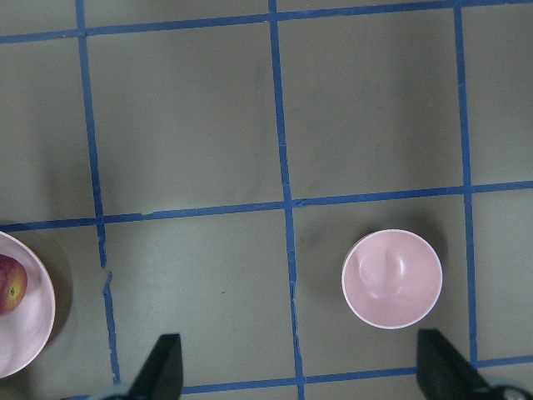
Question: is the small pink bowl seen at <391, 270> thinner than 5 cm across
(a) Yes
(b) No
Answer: b

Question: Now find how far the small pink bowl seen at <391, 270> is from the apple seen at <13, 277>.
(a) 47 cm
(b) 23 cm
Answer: a

